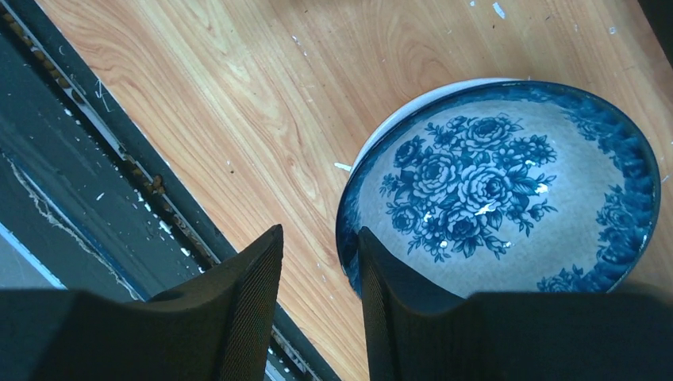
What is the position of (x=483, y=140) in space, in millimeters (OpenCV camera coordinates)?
(69, -22, 156)

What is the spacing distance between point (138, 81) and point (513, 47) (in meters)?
0.214

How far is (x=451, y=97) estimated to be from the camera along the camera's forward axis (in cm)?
12.7

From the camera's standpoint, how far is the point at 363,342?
0.847 feet

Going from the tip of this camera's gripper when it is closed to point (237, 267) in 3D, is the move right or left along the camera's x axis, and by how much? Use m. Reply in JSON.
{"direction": "left", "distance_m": 0.021}

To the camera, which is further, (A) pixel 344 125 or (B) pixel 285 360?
(B) pixel 285 360

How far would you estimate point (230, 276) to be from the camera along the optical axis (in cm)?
8.9

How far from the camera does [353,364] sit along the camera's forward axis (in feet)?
0.880

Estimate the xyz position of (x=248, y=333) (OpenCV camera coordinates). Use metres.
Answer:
(-0.022, 0.037, 0.087)

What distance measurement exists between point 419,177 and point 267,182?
0.100 meters

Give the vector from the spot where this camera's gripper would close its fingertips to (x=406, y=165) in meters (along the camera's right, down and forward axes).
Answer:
(0.041, -0.030, 0.013)

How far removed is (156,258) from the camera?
0.256 meters

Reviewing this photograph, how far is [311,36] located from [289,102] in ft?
0.124

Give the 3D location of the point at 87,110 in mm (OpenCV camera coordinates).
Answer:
(-167, -53, 230)

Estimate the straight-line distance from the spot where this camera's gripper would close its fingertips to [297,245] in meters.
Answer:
0.090

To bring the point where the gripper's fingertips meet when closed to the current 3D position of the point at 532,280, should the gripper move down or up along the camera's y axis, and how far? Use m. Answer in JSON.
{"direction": "down", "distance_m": 0.025}

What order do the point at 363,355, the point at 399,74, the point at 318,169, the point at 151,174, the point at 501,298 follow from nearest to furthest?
the point at 501,298
the point at 399,74
the point at 318,169
the point at 151,174
the point at 363,355

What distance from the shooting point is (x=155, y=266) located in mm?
259

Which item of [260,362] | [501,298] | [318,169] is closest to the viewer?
[501,298]

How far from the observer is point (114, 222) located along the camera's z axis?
0.250 metres

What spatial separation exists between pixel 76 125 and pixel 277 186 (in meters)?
0.141

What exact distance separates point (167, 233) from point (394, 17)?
0.680ft

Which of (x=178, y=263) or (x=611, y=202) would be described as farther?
(x=178, y=263)

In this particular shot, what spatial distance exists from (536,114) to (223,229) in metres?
0.197

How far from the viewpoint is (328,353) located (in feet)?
0.879

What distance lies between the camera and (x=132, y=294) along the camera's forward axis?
0.877 feet

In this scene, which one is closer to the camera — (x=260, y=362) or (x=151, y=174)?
(x=260, y=362)
